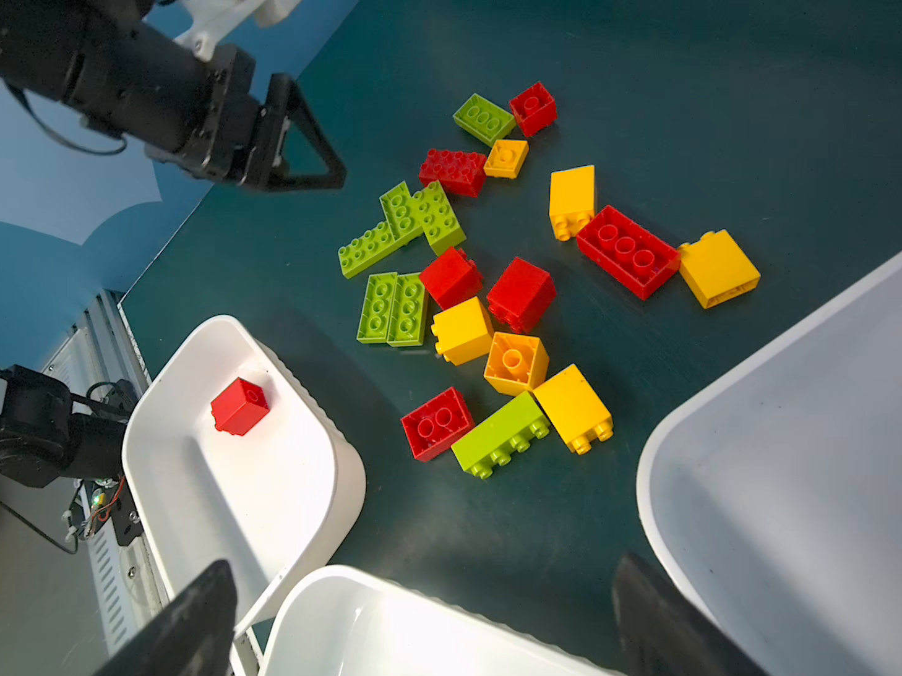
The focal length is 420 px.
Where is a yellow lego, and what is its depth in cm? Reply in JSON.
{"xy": [719, 274], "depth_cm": 26.6}
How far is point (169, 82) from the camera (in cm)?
22.1
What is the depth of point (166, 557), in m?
0.323
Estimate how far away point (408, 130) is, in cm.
47.8
